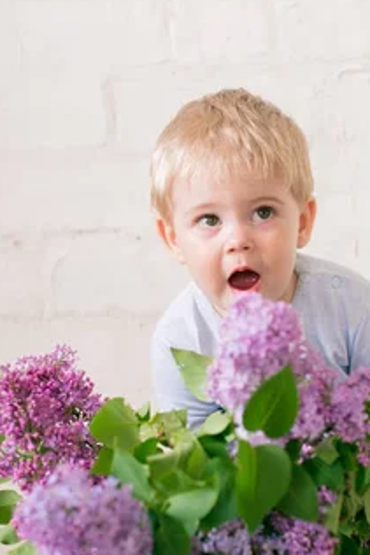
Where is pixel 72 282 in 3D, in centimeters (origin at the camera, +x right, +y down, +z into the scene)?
(-14, 1, 156)

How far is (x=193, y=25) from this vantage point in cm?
152

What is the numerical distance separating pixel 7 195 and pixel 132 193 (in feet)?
0.51

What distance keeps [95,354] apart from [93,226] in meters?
0.16

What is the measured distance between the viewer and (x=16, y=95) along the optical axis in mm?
1551

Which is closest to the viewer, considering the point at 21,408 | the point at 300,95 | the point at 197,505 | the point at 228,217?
the point at 197,505

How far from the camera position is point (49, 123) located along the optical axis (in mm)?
1549

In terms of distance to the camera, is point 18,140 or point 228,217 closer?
point 228,217

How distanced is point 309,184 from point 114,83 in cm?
42

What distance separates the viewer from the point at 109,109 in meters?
1.54

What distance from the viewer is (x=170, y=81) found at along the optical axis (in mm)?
1525

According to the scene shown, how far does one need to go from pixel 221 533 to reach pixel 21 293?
983 millimetres

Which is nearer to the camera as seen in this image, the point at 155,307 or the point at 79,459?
the point at 79,459

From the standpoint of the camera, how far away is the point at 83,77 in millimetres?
1542

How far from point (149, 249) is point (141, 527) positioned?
3.19ft

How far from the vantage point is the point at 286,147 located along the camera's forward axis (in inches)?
45.1

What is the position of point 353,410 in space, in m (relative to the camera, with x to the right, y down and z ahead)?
(0.08, 0.07, 0.61)

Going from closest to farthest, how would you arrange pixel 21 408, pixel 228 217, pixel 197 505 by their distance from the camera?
pixel 197 505 < pixel 21 408 < pixel 228 217

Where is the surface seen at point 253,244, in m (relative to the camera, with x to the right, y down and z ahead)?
(0.06, -0.03, 1.09)

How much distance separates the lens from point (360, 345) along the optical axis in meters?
1.20

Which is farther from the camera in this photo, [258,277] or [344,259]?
[344,259]

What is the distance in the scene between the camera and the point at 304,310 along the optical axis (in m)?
1.22

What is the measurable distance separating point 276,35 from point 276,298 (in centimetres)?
45
